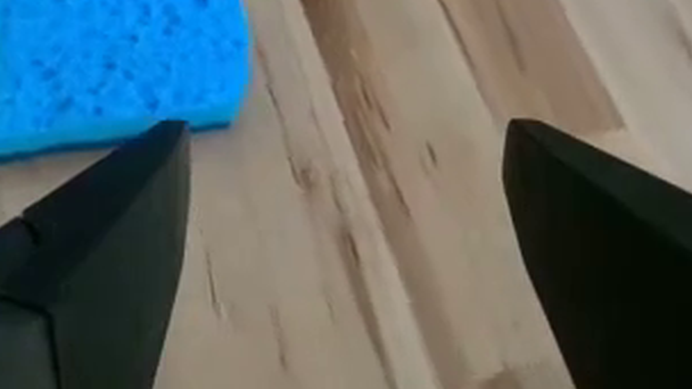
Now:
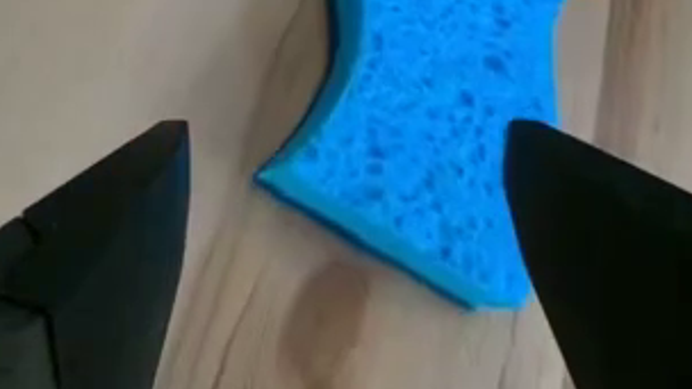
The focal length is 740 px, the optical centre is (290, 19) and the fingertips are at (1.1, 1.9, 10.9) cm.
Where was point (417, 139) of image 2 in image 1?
[81, 40]
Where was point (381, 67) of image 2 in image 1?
[15, 8]
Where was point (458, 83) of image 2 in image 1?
out of view
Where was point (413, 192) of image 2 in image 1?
[98, 81]
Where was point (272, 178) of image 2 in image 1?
out of view
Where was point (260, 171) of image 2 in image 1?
out of view
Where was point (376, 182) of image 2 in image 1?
[61, 95]
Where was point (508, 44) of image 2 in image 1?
out of view
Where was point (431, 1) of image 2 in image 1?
out of view
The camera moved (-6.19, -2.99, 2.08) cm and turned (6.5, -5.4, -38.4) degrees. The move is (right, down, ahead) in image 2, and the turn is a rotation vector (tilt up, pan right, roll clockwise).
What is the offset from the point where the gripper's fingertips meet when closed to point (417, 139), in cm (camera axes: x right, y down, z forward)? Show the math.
Match in image 1: (81, 40)
Lens distortion: small
Without the rotation = (81, 40) rotated by (-6.5, 5.4, 38.4) degrees = (154, 7)
Shift in x = 154 − 417 = -263 px
Pixels from centre = 154 − 290 = -136 px
Depth = (focal length × move right − pixels from centre × move ahead) / shift = (740 × (-6.19) − (-136) × 2.08) / (-263) = (-4580.6 − (-282.88)) / (-263) = -4297.72 / (-263) = 16.3 cm
Right of the camera = (x − centre x) × depth / focal length = (417 − 290) × 16.3 / 740 = 2.8 cm
Down from the camera = (y − centre y) × depth / focal length = (139 − 19) × 16.3 / 740 = 2.6 cm
Offset = (right, down, depth) − fingertips = (2.8, 2.6, 16.3) − (1.1, 1.9, 10.9) = (1.7, 0.7, 5.4) cm
Between the fingers? no
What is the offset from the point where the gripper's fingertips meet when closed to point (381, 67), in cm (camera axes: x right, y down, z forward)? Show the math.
Match in image 1: (15, 8)
Lens distortion: small
Without the rotation = (15, 8) rotated by (-6.5, 5.4, 38.4) degrees = (126, -56)
Shift in x = 126 − 381 = -255 px
Pixels from centre = 126 − 290 = -164 px
Depth = (focal length × move right − pixels from centre × move ahead) / shift = (740 × (-6.19) − (-164) × 2.08) / (-255) = (-4580.6 − (-341.12)) / (-255) = -4239.48 / (-255) = 16.6 cm
Right of the camera = (x − centre x) × depth / focal length = (381 − 290) × 16.6 / 740 = 2.0 cm
Down from the camera = (y − centre y) × depth / focal length = (67 − 19) × 16.6 / 740 = 1.1 cm
Offset = (right, down, depth) − fingertips = (2.0, 1.1, 16.6) − (1.1, 1.9, 10.9) = (0.9, -0.8, 5.7) cm
Between the fingers? no
